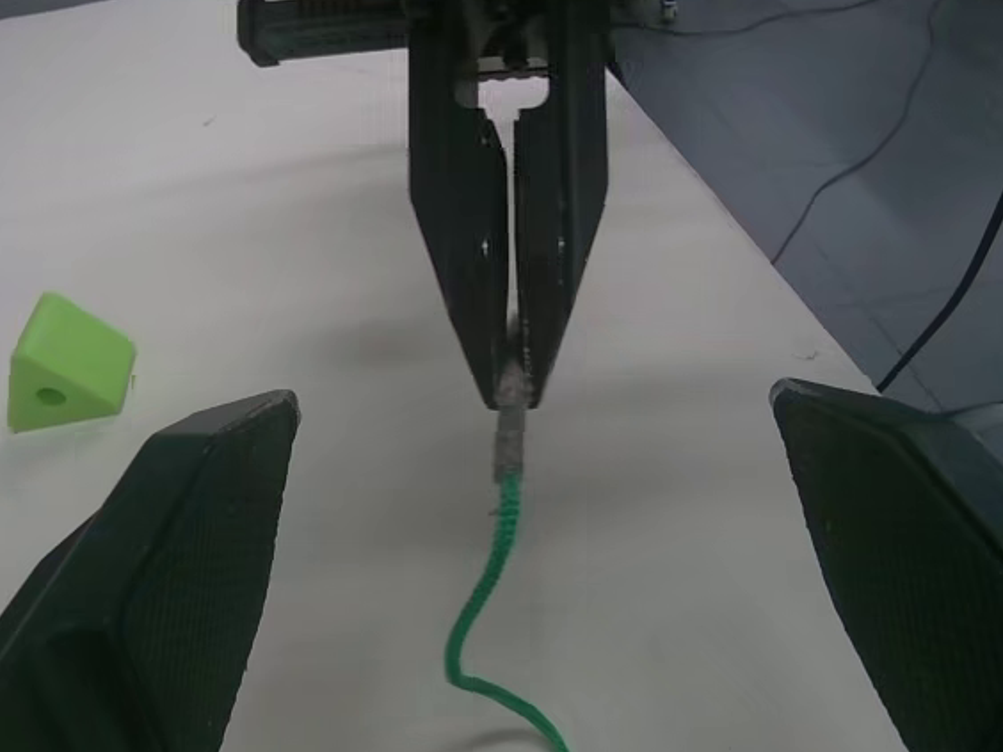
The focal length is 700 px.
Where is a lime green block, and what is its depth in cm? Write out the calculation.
Pixel: (70, 363)
Endpoints: (9, 362), (134, 362)
Size in the image = 134 - 9 = 125 px
True size ≈ 3.5 cm
Depth = focal length · true size / size in the image = 700 · 3.5 / 125 = 19.6 cm
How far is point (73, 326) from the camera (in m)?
0.205
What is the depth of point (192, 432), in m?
0.078
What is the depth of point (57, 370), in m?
0.192
